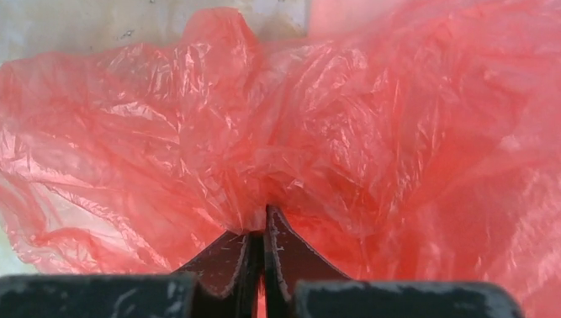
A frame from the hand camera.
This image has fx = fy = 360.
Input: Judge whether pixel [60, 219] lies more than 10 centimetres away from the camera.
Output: Yes
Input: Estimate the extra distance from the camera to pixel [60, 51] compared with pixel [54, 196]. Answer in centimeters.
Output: 2.9
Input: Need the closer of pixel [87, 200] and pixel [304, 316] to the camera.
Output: pixel [304, 316]
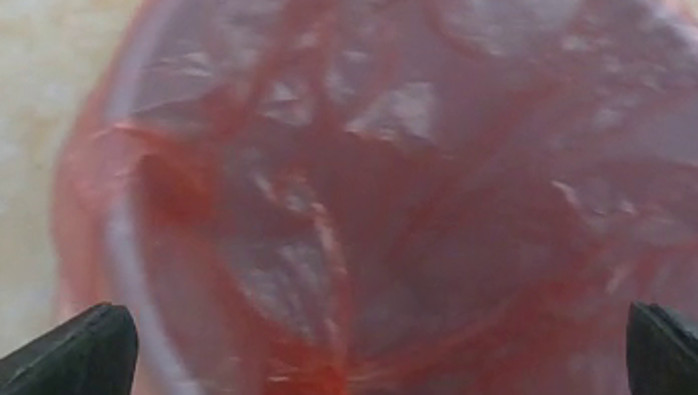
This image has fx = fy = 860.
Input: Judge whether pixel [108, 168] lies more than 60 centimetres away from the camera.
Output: No
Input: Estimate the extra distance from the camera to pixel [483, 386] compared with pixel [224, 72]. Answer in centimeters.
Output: 13.9
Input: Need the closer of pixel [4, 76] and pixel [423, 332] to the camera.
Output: pixel [423, 332]
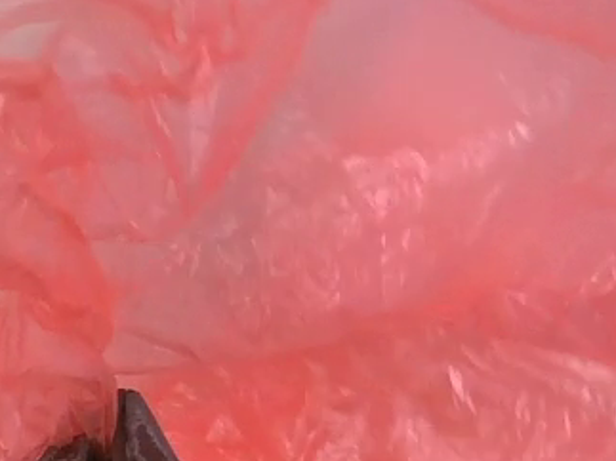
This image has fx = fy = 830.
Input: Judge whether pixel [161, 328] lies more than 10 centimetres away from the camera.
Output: Yes
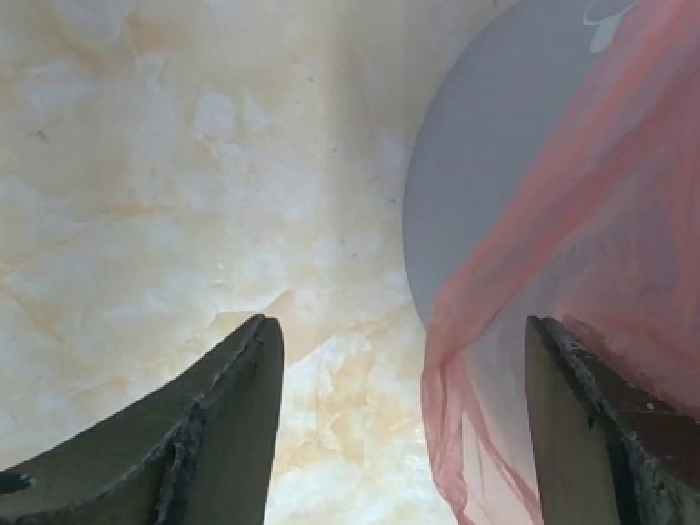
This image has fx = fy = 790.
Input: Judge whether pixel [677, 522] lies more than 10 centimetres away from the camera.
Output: No
